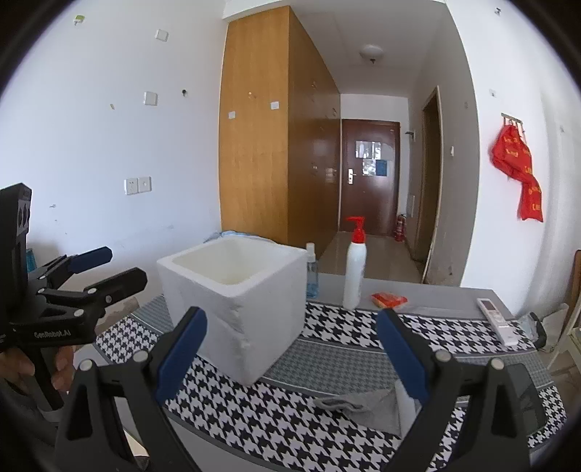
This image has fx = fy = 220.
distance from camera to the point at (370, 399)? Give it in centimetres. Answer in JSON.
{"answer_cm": 22.7}

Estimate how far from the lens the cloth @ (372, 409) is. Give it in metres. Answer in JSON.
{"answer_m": 0.212}

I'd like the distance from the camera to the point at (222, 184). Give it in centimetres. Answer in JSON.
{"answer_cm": 165.5}

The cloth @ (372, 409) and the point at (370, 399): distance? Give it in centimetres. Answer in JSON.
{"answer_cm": 1.6}

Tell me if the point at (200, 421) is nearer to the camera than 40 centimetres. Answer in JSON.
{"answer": true}

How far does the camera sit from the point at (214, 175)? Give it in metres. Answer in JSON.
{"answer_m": 1.588}

